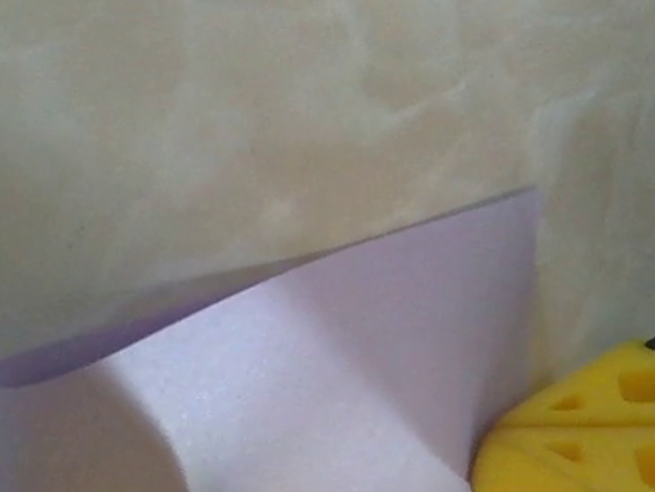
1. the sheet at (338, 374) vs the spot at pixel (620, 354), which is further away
spot at pixel (620, 354)
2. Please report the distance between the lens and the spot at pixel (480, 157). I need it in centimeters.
11.6
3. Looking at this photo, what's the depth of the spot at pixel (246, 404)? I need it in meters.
0.090
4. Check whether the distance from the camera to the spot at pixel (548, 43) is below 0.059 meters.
no
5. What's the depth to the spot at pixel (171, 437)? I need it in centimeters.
8.3
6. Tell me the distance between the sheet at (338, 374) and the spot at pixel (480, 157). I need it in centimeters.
4.2
